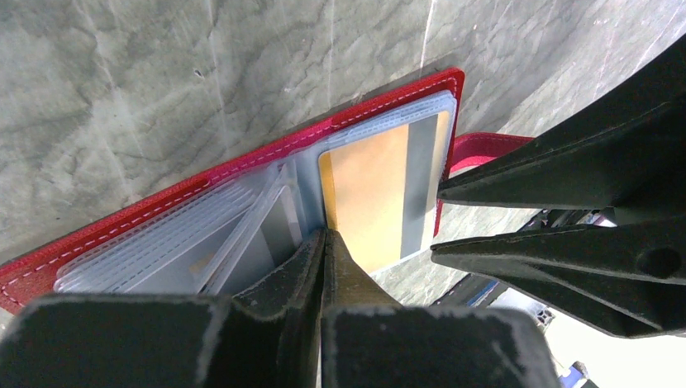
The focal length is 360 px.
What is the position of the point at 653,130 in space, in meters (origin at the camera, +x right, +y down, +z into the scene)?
(0.096, -0.020, 0.109)

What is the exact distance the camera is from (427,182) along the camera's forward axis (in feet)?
0.514

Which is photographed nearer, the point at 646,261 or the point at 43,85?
the point at 43,85

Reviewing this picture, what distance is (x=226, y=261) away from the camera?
4.23 inches

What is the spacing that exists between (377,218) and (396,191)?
0.015m

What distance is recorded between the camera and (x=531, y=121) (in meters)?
0.207

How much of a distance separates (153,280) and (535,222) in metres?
0.327

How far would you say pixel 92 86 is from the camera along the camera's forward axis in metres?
0.077

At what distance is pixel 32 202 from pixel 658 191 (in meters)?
0.196

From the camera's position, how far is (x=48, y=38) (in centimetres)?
6.9

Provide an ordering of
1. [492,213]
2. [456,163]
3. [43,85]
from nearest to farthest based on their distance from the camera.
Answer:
1. [43,85]
2. [456,163]
3. [492,213]

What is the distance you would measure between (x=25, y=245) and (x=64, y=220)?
11 mm

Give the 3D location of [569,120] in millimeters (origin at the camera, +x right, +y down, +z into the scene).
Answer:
(82, -27, 128)

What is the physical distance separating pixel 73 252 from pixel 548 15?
0.198 m

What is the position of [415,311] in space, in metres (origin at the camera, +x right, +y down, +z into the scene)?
(0.007, 0.011, 0.034)

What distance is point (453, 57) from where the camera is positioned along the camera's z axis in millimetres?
138

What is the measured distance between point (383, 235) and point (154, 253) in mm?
98

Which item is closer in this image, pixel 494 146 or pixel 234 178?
pixel 234 178

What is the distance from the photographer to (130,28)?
7.5cm

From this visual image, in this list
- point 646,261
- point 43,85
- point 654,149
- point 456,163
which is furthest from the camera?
point 456,163

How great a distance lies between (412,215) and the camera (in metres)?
0.167

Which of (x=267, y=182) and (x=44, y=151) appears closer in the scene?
(x=44, y=151)

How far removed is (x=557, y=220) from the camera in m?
0.331
